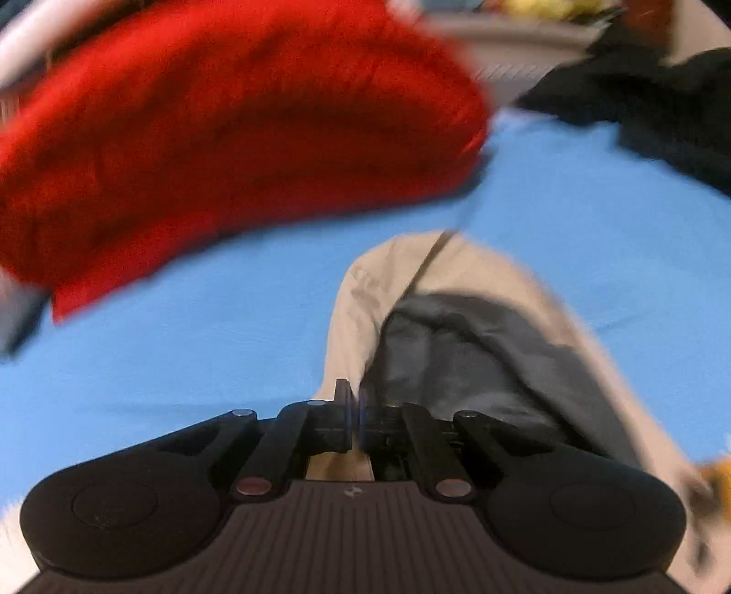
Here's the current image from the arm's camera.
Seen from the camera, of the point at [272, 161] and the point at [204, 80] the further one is the point at [272, 161].
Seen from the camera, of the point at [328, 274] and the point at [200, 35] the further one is the point at [328, 274].
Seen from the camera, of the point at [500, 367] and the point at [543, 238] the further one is the point at [543, 238].
